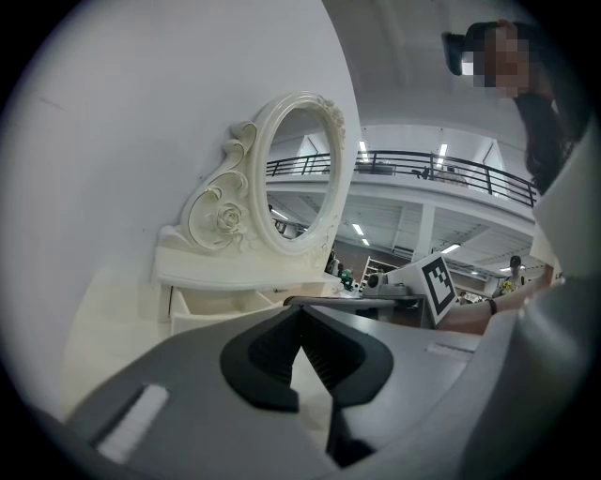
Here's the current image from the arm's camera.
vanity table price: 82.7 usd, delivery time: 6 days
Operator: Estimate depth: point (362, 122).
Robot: Point (362, 122) appears at a camera distance of 3.31 m.
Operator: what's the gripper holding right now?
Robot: nothing that i can see
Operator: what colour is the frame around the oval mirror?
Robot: the mirror frame is a creamy off-white.
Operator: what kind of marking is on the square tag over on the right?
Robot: it has a blocky black and white pattern, like a fiducial marker.
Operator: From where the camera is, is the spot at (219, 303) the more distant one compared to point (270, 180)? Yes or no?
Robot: No
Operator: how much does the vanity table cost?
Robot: the vanity table costs 82.7 usd.
